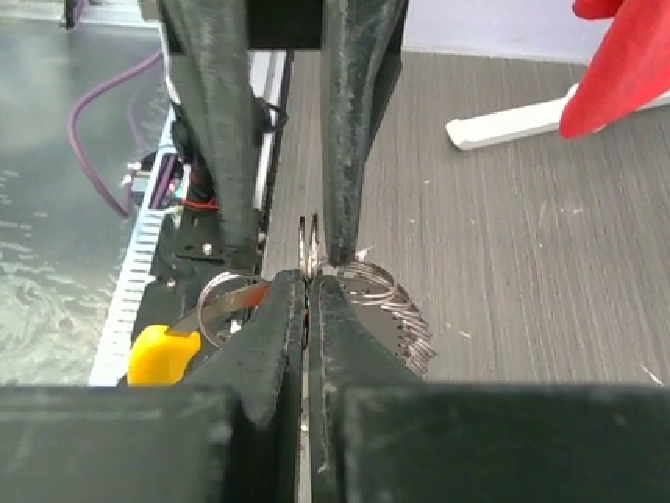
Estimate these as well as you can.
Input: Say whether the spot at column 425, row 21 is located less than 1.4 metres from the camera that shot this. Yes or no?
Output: Yes.
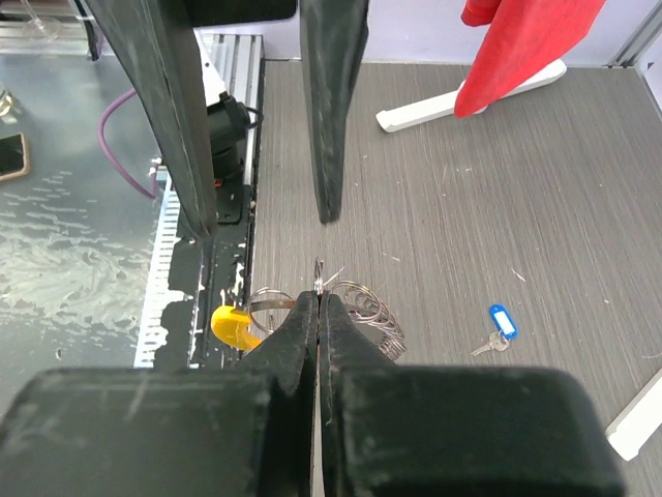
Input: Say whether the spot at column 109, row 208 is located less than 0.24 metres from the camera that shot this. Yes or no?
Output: No.
